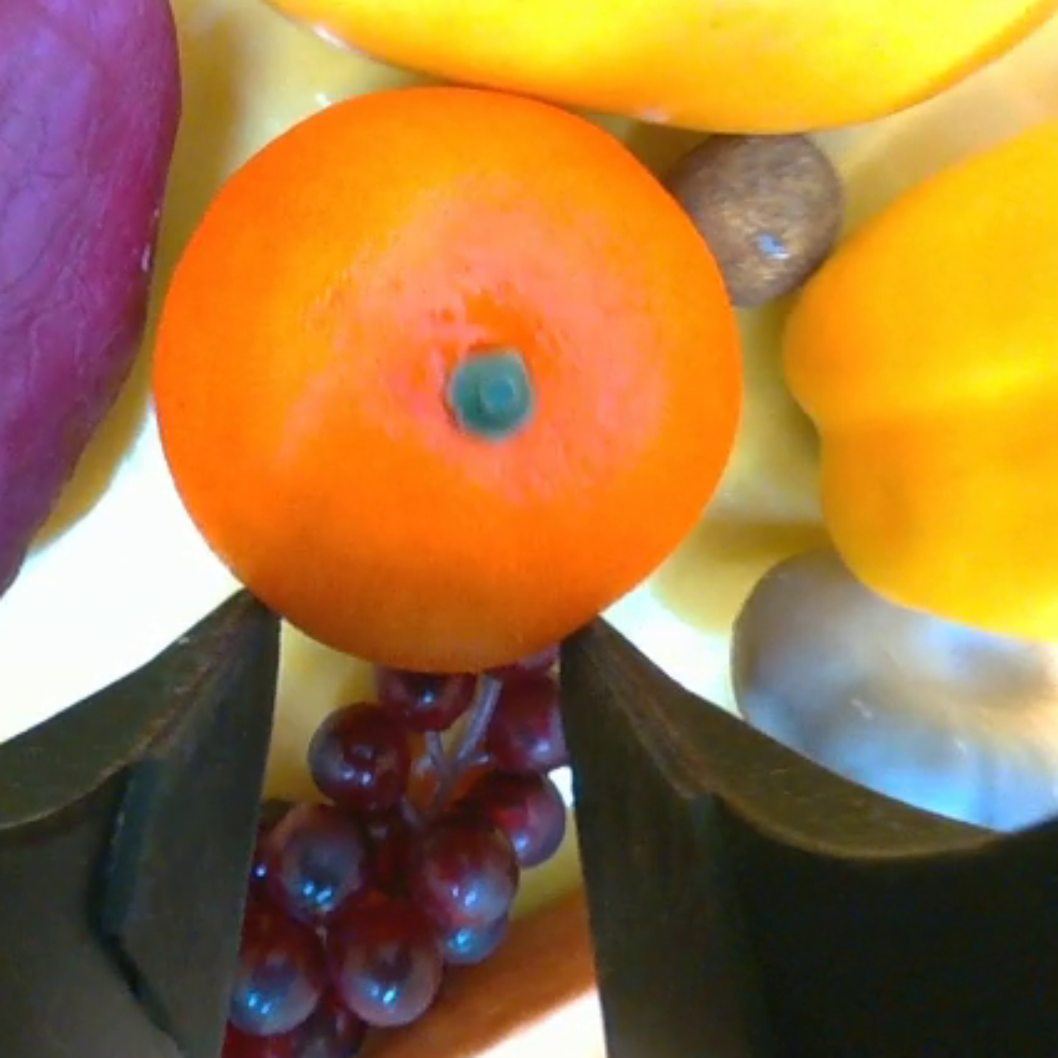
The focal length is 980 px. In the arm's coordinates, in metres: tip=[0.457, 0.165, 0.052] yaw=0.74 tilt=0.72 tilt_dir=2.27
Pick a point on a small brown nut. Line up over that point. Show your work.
Small brown nut: at (763, 195)
Spot straight below the gripper: (416, 622)
Gap right in the image ≈ 0.048 m
Gap up in the image ≈ 0.064 m
Image right, in the arm's axes = (cos(yaw), sin(yaw)) = (cos(0.74), sin(0.74)) = (0.738, 0.674)
Image up, in the arm's axes = (-sin(yaw), cos(yaw)) = (-0.674, 0.738)
Move = gap right * image right + gap up * image up = 0.048 * (0.738, 0.674) + 0.064 * (-0.674, 0.738) = (-0.008, 0.080) m
Goal = tip + move = (0.457, 0.165) + (-0.008, 0.080) = (0.449, 0.245) m
Length of the move = sqrt((-0.008)^2 + 0.080^2) = 0.080 m
Lined up to begin with (within 0.02 m)? 0.080 >= 0.02, so no
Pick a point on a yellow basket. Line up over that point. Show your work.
Yellow basket: at (260, 70)
Spot straight below the gripper: (416, 622)
Gap right in the image ≈ -0.026 m
Gap up in the image ≈ 0.084 m
Image right, in the arm's axes = (cos(yaw), sin(yaw)) = (cos(0.74), sin(0.74)) = (0.738, 0.674)
Image up, in the arm's axes = (-sin(yaw), cos(yaw)) = (-0.674, 0.738)
Move = gap right * image right + gap up * image up = -0.026 * (0.738, 0.674) + 0.084 * (-0.674, 0.738) = (-0.076, 0.044) m
Goal = tip + move = (0.457, 0.165) + (-0.076, 0.044) = (0.381, 0.209) m
Length of the move = sqrt((-0.076)^2 + 0.044^2) = 0.088 m
Lined up to begin with (within 0.02 m)? 0.088 >= 0.02, so no
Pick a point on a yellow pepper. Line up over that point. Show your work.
Yellow pepper: at (994, 349)
Spot straight below the gripper: (416, 622)
Gap right in the image ≈ 0.066 m
Gap up in the image ≈ 0.043 m
Image right, in the arm's axes = (cos(yaw), sin(yaw)) = (cos(0.74), sin(0.74)) = (0.738, 0.674)
Image up, in the arm's axes = (-sin(yaw), cos(yaw)) = (-0.674, 0.738)
Move = gap right * image right + gap up * image up = 0.066 * (0.738, 0.674) + 0.043 * (-0.674, 0.738) = (0.020, 0.076) m
Goal = tip + move = (0.457, 0.165) + (0.020, 0.076) = (0.477, 0.241) m
Length of the move = sqrt(0.020^2 + 0.076^2) = 0.079 m
Lined up to begin with (within 0.02 m)? 0.079 >= 0.02, so no
